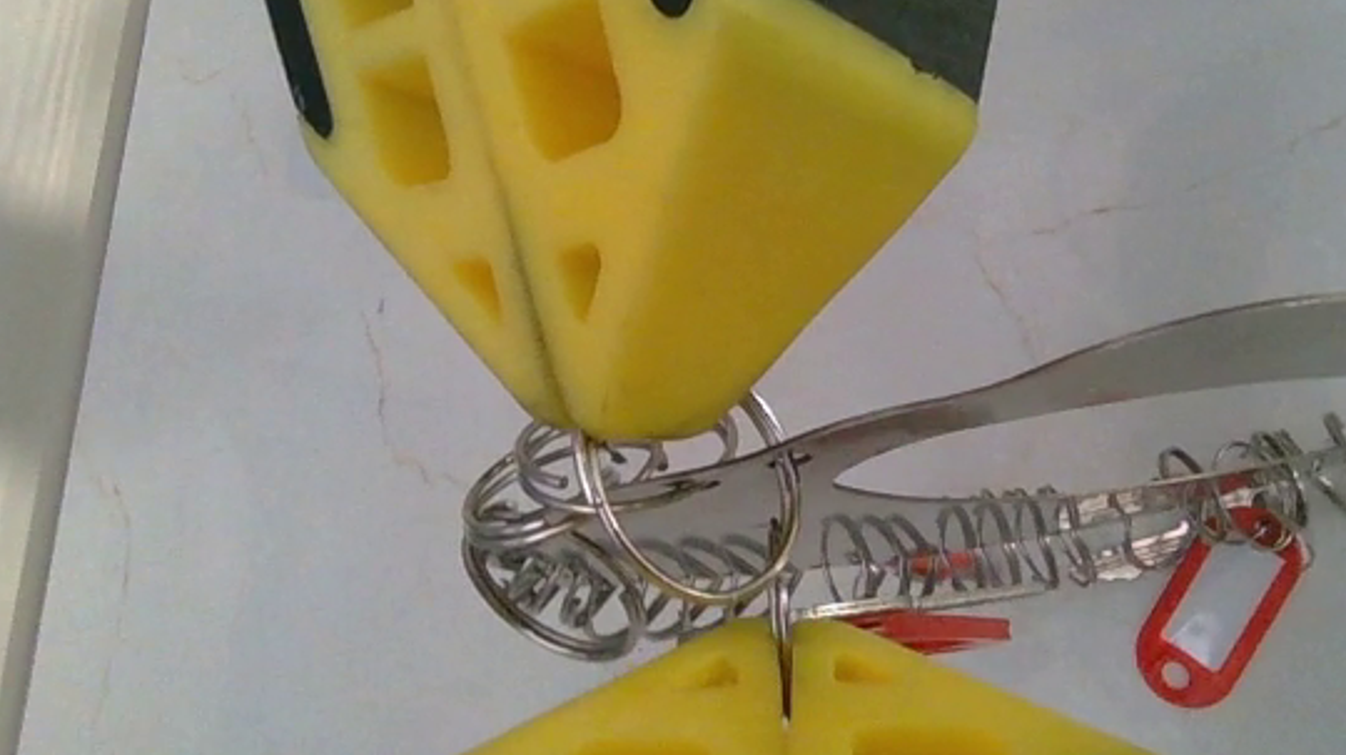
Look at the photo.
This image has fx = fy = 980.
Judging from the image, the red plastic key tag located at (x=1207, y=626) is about 4.7 cm long.
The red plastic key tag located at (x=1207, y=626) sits 22.2 cm from the camera.
